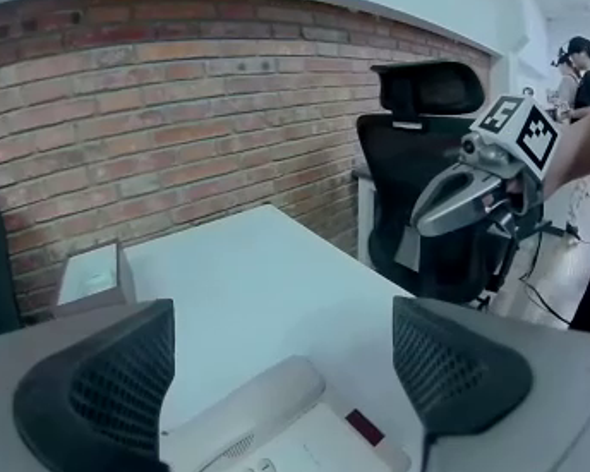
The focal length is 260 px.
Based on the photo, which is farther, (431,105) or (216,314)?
(431,105)

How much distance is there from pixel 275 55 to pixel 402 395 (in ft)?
2.979

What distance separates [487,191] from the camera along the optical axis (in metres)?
0.241

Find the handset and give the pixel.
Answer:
[244,409]

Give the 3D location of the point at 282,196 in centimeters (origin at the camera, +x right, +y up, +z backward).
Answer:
(-4.7, 14.4, -94.6)

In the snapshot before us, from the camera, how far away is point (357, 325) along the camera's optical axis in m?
0.428

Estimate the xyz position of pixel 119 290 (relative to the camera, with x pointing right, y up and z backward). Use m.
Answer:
(-0.291, -0.104, -0.393)

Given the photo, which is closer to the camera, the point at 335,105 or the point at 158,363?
the point at 158,363

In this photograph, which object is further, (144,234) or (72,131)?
(144,234)

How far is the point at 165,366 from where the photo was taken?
8.3 centimetres

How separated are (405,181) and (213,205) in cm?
62.9

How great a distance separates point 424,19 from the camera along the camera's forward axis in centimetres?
86.7

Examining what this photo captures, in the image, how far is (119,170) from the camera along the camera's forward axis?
60.2cm

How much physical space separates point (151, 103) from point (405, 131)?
72.6cm

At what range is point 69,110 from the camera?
0.467m

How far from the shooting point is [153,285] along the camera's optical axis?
0.539 meters

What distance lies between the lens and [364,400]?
1.048ft

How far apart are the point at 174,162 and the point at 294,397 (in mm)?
659
